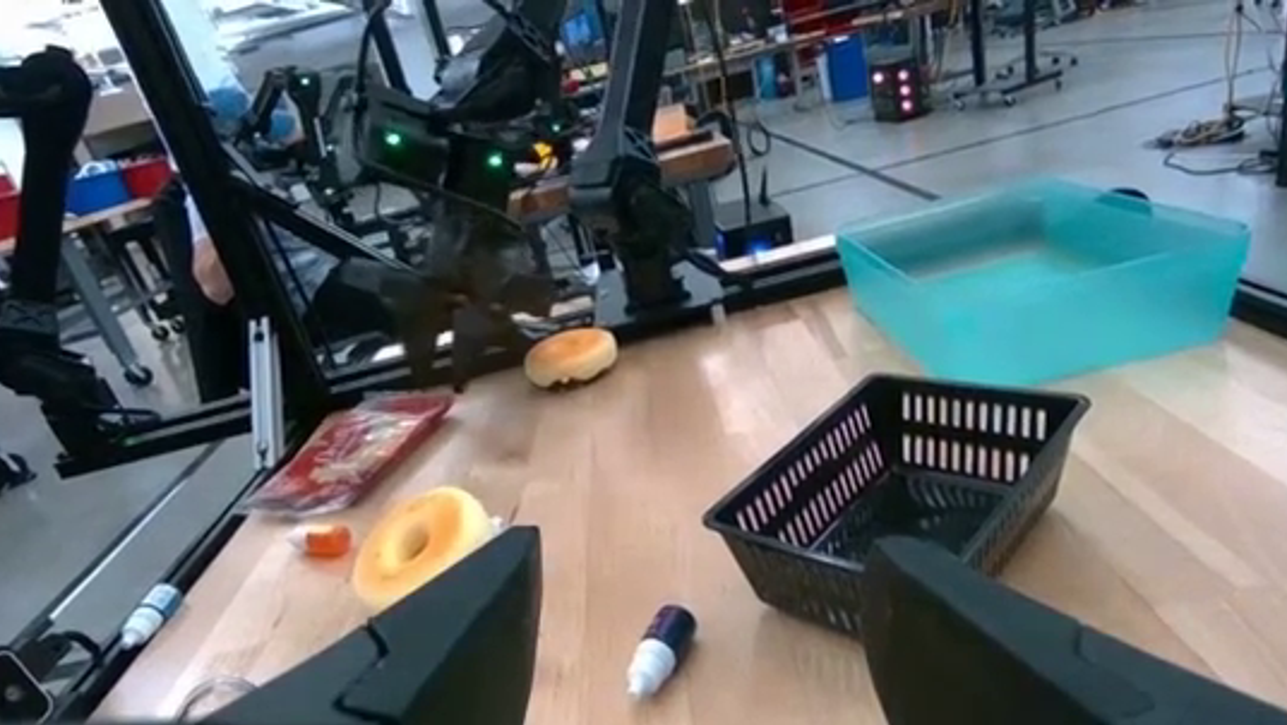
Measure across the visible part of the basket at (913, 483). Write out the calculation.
Real span ≈ 16.0 cm
Edges: (774, 606), (1030, 392)
Span in the image = √((1030 − 774)² + (606 − 392)²) = 334 px
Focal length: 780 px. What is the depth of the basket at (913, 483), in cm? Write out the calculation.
Distance from the camera = focal length × real span / span in the image = 780 × 16.0 / 334 = 37.4 cm
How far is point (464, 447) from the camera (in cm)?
61.4
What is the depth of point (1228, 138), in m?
3.584
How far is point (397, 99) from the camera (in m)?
0.559
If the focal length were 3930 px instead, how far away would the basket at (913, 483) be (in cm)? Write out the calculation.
Distance from the camera = focal length × real span / span in the image = 3930 × 16.0 / 334 = 188.3 cm
